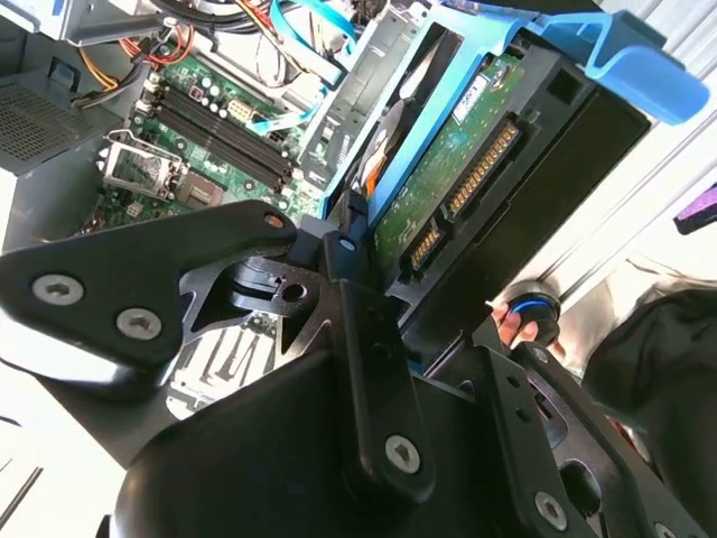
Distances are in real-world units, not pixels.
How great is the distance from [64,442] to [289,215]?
1.361 feet

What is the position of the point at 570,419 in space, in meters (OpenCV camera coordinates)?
(0.050, 0.036, 0.104)

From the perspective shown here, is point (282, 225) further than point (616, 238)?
No

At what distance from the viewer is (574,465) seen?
100 millimetres

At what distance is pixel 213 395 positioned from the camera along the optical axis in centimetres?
45.4

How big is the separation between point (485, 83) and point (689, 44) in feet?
1.31

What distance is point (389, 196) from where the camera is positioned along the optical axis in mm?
143

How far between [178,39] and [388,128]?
0.939 feet

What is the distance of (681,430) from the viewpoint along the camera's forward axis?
0.68 m

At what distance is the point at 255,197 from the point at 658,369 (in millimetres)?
728

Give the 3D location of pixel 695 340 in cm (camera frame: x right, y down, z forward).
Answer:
(54.7, 11.8, 70.9)

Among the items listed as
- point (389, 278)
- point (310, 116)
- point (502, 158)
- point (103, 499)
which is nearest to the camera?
point (103, 499)

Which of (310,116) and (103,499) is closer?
(103,499)

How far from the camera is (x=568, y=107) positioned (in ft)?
0.28

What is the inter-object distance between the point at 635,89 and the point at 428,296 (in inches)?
2.38

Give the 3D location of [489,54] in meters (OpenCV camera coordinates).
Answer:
(0.034, -0.055, 0.114)

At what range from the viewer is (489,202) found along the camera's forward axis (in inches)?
3.84

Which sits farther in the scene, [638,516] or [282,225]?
[282,225]

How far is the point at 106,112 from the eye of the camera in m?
0.43

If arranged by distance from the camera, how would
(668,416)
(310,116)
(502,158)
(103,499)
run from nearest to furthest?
(103,499) < (502,158) < (310,116) < (668,416)

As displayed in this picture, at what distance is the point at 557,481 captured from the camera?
0.250 feet

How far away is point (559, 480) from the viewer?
7.6 centimetres

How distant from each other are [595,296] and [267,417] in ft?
2.82
